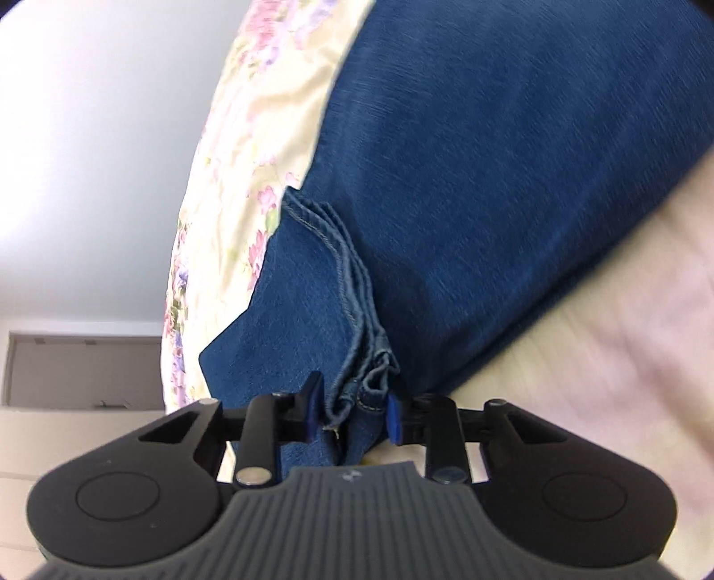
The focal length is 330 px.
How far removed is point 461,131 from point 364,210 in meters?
0.07

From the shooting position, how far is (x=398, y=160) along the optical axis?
164 mm

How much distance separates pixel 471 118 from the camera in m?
0.13

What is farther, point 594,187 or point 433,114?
point 433,114

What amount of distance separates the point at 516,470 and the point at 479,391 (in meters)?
0.09

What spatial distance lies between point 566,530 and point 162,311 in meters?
3.15

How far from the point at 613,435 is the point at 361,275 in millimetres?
139

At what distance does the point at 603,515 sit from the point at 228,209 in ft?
1.48

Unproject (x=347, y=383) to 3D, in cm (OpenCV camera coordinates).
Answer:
(-0.2, 3.4, 13.7)

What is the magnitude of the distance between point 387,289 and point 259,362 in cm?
13.0

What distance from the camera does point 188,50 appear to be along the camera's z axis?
1161 mm

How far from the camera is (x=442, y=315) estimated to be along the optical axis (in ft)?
0.47

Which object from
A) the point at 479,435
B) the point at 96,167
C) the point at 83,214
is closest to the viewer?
the point at 479,435

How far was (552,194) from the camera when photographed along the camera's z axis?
0.10 meters

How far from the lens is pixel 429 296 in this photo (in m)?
0.15

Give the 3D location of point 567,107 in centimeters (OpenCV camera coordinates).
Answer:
(8.0, -7.2, 9.0)

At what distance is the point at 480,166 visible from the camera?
12.6 cm

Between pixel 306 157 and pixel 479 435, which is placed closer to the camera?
pixel 479 435

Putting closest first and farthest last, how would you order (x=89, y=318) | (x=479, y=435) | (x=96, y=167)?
1. (x=479, y=435)
2. (x=96, y=167)
3. (x=89, y=318)

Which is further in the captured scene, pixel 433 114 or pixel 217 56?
pixel 217 56

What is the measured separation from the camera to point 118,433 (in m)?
1.47

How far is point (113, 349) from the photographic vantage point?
7.604 ft

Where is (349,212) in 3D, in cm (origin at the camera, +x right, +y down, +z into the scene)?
(-0.2, -5.2, 19.4)
